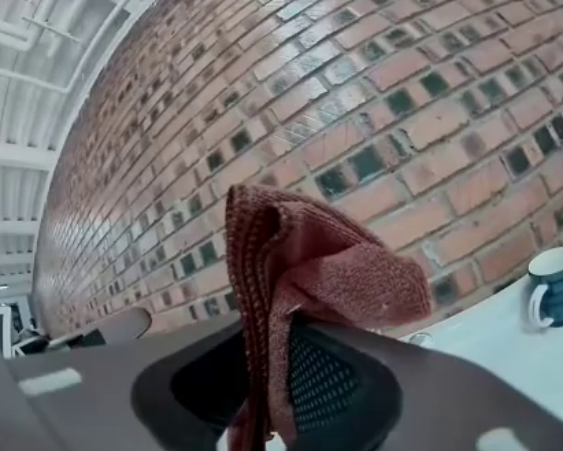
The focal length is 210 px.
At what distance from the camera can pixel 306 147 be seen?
14.43 inches

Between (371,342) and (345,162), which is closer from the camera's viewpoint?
(371,342)

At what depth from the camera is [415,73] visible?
278 millimetres

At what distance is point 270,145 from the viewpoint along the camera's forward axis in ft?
1.294

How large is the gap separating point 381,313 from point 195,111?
0.582 meters

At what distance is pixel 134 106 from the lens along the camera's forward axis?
60.0cm

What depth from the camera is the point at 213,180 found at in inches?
17.88

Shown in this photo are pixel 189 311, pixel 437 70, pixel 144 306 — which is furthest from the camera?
pixel 144 306

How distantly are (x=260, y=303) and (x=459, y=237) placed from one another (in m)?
0.349

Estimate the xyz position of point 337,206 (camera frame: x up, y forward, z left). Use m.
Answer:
(0.033, 0.351, -0.098)

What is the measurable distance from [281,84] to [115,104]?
822 mm

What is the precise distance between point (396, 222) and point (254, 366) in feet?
1.022

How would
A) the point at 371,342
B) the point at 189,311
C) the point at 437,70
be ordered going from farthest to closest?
1. the point at 189,311
2. the point at 437,70
3. the point at 371,342

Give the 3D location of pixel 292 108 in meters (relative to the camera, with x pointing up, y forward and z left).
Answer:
(0.230, 0.372, -0.022)

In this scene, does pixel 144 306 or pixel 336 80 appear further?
pixel 144 306

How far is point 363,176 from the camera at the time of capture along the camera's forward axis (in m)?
0.331

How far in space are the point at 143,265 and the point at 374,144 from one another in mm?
708

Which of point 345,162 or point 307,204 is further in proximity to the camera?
point 345,162

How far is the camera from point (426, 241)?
0.973 ft

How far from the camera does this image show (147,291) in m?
0.581

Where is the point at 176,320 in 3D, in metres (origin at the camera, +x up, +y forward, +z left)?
(-0.274, 0.529, 0.300)

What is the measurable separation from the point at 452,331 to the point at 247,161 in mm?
500

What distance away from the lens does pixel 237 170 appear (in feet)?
1.399
